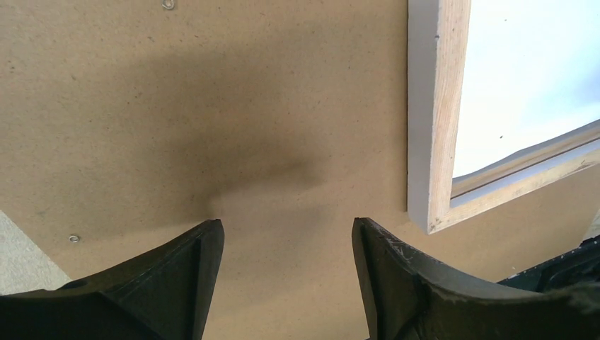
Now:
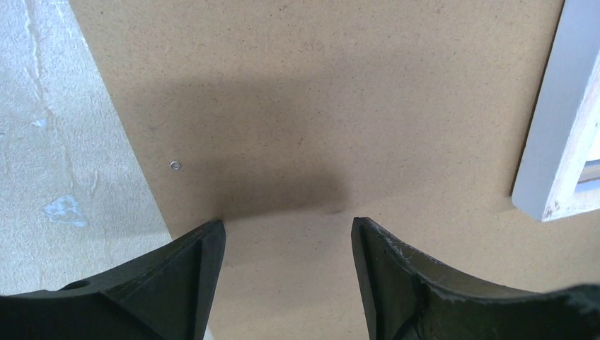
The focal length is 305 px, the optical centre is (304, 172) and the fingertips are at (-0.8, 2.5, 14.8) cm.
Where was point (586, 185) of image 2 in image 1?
[457, 200]
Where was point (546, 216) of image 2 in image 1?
[431, 230]
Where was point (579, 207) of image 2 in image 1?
[455, 220]
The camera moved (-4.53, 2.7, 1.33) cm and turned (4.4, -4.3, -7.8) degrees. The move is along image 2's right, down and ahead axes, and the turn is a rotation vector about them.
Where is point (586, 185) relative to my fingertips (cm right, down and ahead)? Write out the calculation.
In image 1: (457, 200)
Lens distortion: small
With the camera's turn undone = (457, 200) rotated by (-4.4, 4.3, 7.8) degrees = (482, 249)
Shift in x = 482 - 586 = -104 px
Pixels from centre = 482 - 304 = 178 px
Depth = (focal length · move right - pixels from centre · move ahead) / shift = (305 · (-4.53) - 178 · 1.33) / (-104) = (-1381.65 - 236.74) / (-104) = -1618.39 / (-104) = 15.6 cm
Right of the camera ≈ 14.6 cm
Down from the camera ≈ 0.7 cm
Offset = (right, down, depth) - fingertips = (14.6, 0.7, 15.6) - (-0.8, 2.5, 14.8) = (15.4, -1.8, 0.8) cm
Would closing now pinch that exact spot? no
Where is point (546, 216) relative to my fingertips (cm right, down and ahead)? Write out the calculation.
In image 1: (431, 230)
Lens distortion: small
With the camera's turn undone = (431, 230) rotated by (-4.4, 4.3, 7.8) degrees = (450, 276)
Shift in x = 450 - 546 = -96 px
Pixels from centre = 450 - 304 = 146 px
Depth = (focal length · move right - pixels from centre · move ahead) / shift = (305 · (-4.53) - 146 · 1.33) / (-96) = (-1381.65 - 194.18) / (-96) = -1575.83 / (-96) = 16.4 cm
Right of the camera ≈ 13.2 cm
Down from the camera ≈ 2.4 cm
Offset = (right, down, depth) - fingertips = (13.2, 2.4, 16.4) - (-0.8, 2.5, 14.8) = (14.0, -0.1, 1.6) cm
Would closing now pinch that exact spot? no
